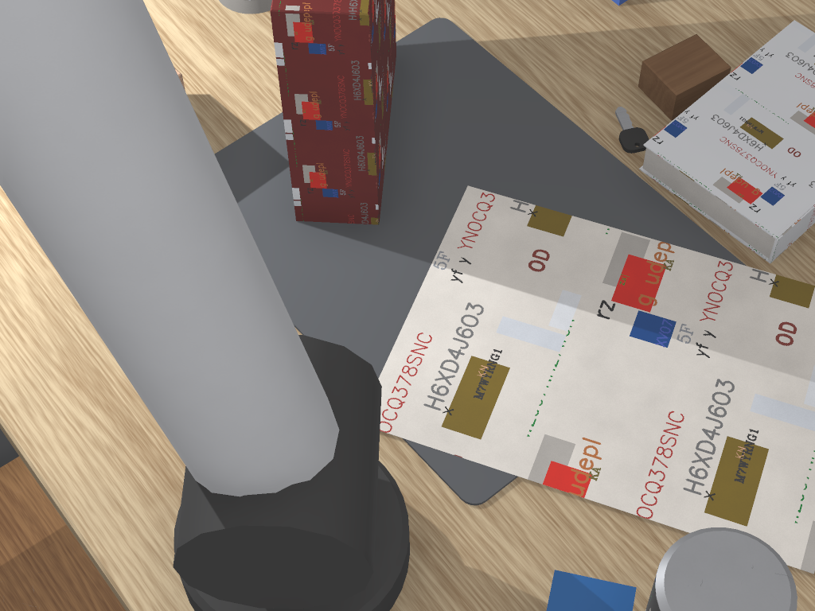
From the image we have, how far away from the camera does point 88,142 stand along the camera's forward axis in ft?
1.80

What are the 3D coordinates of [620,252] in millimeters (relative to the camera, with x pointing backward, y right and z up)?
(-1041, 148, 37)

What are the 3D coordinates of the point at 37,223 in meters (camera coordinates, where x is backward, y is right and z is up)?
(-0.591, -0.146, 0.032)

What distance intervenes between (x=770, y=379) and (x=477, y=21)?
1.242ft

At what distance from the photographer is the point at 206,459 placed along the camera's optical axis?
740 mm

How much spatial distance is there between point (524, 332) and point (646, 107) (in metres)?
0.23

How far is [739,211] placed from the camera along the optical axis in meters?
1.03

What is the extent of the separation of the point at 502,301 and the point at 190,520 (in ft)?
1.04

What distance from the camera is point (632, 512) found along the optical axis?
36.54 inches

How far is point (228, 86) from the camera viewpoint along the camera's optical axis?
1138mm

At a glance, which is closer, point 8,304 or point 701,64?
point 8,304

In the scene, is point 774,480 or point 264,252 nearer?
point 774,480

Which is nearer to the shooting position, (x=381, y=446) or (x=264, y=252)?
(x=381, y=446)

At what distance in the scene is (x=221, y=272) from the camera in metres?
0.64

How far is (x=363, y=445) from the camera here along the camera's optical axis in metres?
0.81

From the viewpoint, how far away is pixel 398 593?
89.4 centimetres

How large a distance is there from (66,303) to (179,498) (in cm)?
17.5
